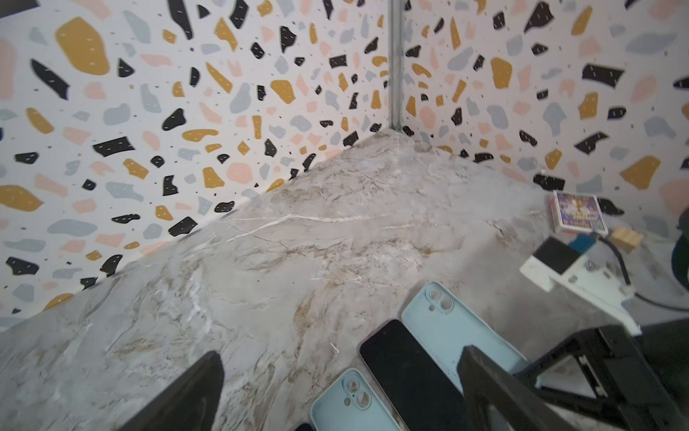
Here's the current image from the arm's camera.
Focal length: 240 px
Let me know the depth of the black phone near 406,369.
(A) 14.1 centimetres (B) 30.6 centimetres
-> B
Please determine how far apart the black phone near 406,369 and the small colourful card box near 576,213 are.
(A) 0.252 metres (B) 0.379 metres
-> B
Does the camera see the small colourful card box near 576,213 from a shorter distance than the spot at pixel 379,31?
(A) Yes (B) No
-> A
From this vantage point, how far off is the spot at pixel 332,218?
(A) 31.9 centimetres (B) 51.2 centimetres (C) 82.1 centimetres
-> B
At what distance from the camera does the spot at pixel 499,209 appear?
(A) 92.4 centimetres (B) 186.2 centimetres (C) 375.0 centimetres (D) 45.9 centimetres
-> D
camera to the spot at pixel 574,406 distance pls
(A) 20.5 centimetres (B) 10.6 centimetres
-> A
